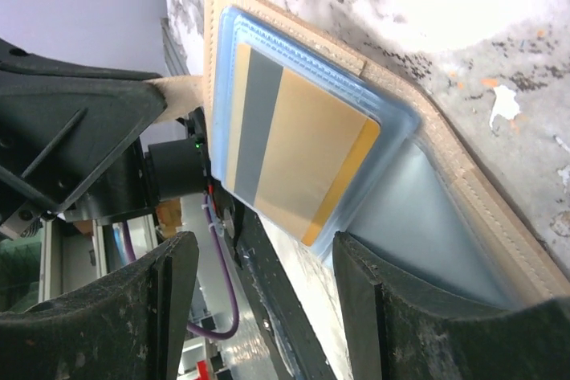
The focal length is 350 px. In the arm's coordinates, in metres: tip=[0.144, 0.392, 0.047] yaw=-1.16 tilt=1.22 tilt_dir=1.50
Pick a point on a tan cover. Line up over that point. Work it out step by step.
Tan cover: pixel (525, 263)
Where the gripper would land: (303, 230)
Offset right in the picture ≈ 0.083 m
Offset up in the picture ≈ 0.032 m (measured parallel to the ground, though from here the point appears below the landing spot)
Picture right, in the arm's axes = (cos(yaw), sin(yaw)) = (cos(-1.16), sin(-1.16)) = (0.399, -0.917)
Picture up, in the arm's axes = (-sin(yaw), cos(yaw)) = (0.917, 0.399)
Move = offset right × picture right + offset up × picture up = 0.083 × (0.399, -0.917) + 0.032 × (0.917, 0.399) = (0.062, -0.063) m
Target = tip + move = (0.144, 0.392) + (0.062, -0.063) = (0.206, 0.329) m
Length of the move = √(0.062² + (-0.063)²) = 0.088 m
Lined up before moving (within 0.02 m)? 0.088 ≥ 0.02, so no
